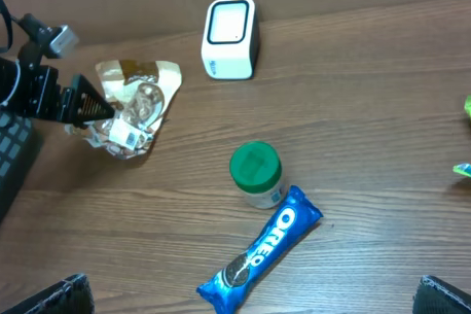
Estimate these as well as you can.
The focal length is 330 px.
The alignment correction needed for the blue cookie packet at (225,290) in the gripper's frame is 3.3 centimeters to the left and 23.3 centimeters down.
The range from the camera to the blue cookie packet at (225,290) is 40.9 centimeters.
